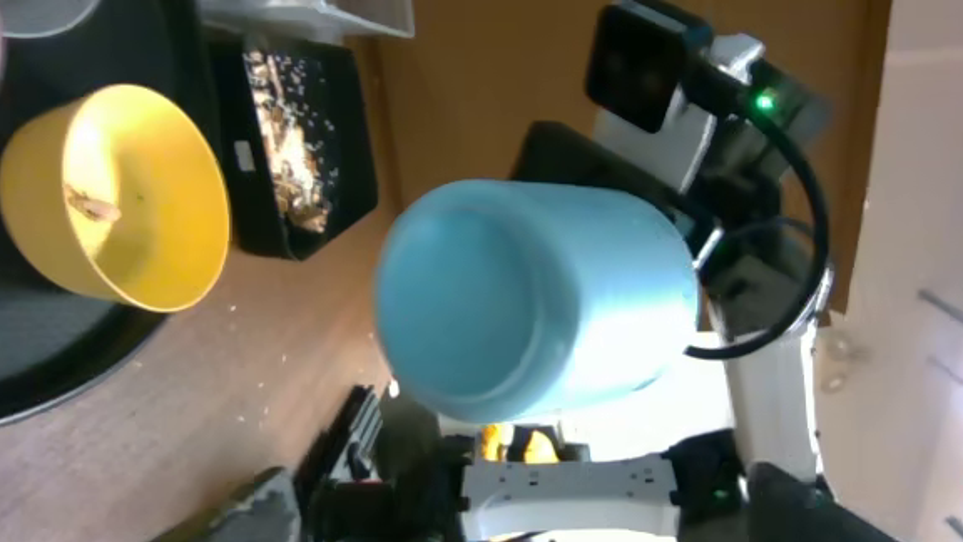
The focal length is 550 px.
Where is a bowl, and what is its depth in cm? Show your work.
Position in the image: (111, 183)
Opposite edges: (20, 252), (216, 166)
Size in pixels = sqrt((216 - 20)**2 + (252 - 166)**2) = 214 px
Real size ~ 11.5 cm
Distance from the camera = focal length * real size / size in pixels = 550 * 11.5 / 214 = 29.6 cm
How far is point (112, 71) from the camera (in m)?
0.33
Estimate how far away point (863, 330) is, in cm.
256.2
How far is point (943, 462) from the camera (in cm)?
270.9
